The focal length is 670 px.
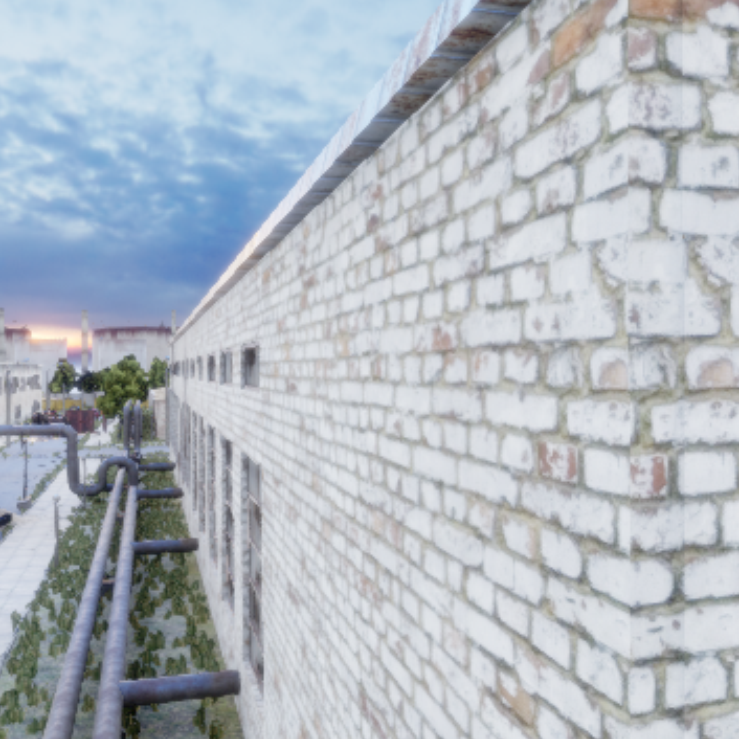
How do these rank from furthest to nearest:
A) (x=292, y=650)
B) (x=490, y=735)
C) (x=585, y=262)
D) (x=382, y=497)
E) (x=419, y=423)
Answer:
(x=292, y=650), (x=382, y=497), (x=419, y=423), (x=490, y=735), (x=585, y=262)

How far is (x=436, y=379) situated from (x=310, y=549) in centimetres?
483

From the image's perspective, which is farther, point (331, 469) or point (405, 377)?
point (331, 469)

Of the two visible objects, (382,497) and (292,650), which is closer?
(382,497)

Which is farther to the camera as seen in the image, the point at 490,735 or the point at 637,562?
the point at 490,735

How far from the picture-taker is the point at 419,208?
220 inches

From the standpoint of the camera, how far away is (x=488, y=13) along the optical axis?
13.6 feet

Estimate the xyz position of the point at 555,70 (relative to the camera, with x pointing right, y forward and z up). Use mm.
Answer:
(993, 3832, 1633)

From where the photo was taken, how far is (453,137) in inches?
197

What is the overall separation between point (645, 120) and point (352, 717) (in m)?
6.70

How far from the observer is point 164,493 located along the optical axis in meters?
41.2

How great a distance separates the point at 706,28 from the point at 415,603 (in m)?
4.46

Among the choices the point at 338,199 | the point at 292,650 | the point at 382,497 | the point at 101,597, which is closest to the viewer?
the point at 382,497

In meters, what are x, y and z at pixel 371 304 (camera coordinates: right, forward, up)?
(-0.01, 6.76, 0.64)

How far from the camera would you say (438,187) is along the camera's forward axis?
5.26 meters

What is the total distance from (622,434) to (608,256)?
2.84 ft

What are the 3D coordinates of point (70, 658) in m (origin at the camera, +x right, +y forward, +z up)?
(-7.94, 16.79, -7.65)

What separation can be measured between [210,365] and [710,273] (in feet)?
72.9

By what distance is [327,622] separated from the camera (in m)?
8.46

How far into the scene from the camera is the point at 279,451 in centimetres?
1133

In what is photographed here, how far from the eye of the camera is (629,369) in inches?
130

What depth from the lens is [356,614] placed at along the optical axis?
7295mm

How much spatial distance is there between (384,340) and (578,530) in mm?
3128
